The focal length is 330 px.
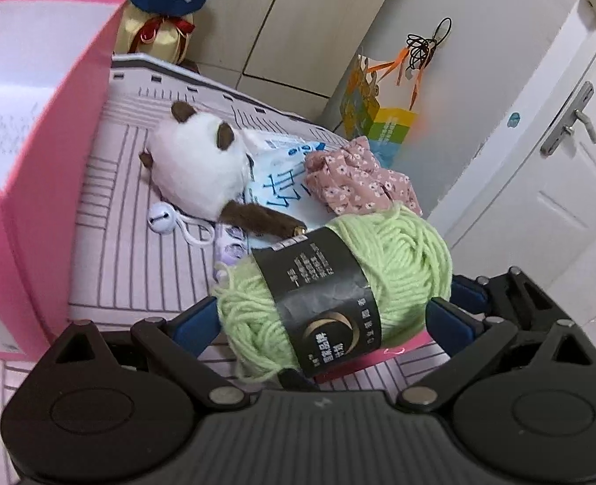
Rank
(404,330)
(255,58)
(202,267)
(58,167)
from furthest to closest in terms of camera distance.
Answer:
(255,58) → (202,267) → (404,330) → (58,167)

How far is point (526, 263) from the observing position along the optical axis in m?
0.932

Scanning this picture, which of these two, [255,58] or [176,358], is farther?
[255,58]

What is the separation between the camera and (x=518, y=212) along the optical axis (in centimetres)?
72.8

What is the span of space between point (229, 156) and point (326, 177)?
0.068 meters

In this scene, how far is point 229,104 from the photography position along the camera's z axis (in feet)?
1.317

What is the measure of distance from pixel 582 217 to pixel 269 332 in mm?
1202

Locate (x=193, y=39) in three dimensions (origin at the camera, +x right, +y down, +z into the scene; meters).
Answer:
(-0.318, -0.586, 0.801)

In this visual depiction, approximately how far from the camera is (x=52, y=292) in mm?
114

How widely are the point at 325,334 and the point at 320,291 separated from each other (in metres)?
0.019

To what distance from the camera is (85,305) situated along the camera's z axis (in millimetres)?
155

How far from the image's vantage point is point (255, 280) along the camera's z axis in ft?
0.478

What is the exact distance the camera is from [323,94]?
3.570 feet

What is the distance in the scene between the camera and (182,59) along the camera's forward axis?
0.781 m

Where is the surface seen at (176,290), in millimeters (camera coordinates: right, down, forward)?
(-75, 30, 192)

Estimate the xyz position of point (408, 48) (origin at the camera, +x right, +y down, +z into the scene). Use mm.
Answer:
(263, -469, 665)

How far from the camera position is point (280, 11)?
80.7 centimetres

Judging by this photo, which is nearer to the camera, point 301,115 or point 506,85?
point 506,85

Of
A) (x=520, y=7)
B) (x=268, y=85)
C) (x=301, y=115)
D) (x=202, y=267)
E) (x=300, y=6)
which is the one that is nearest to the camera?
(x=202, y=267)

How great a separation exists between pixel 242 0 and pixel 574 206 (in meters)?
1.199

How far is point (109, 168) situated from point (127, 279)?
0.108 metres

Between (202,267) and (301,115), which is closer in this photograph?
(202,267)

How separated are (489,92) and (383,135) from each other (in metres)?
0.275
